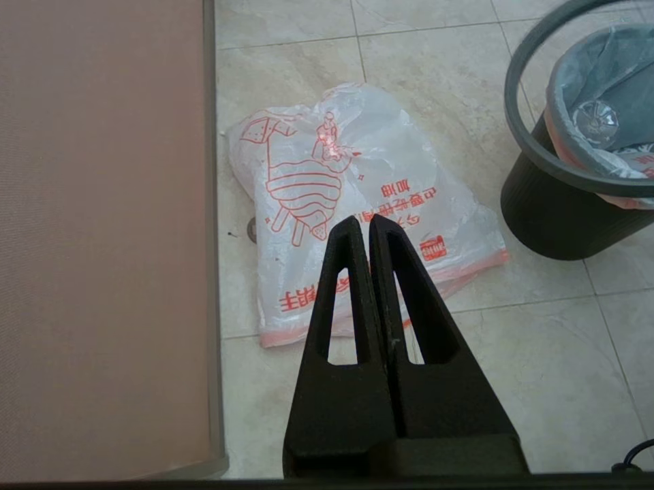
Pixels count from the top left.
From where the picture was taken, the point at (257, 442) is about 25.1 inches away.
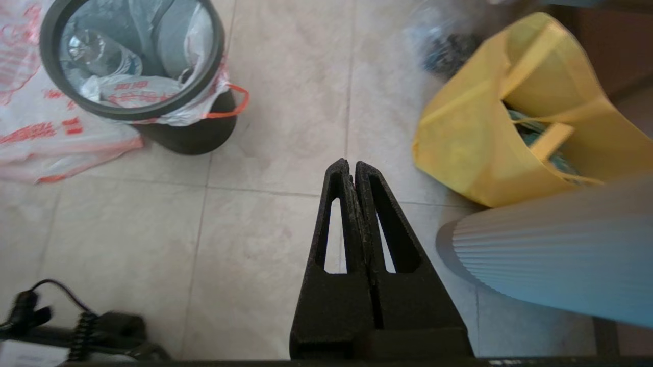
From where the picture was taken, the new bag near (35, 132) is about 26.1 inches away.
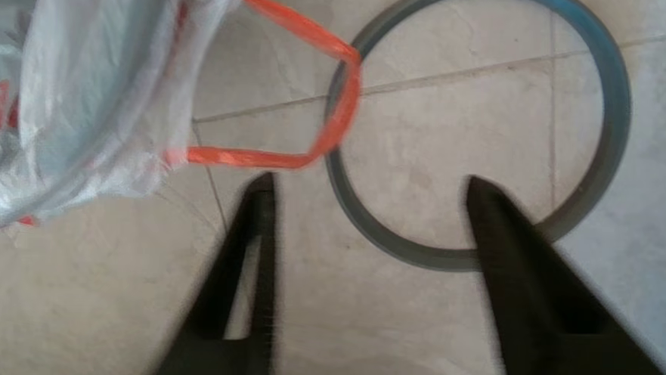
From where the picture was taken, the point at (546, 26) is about 15.2 inches away.
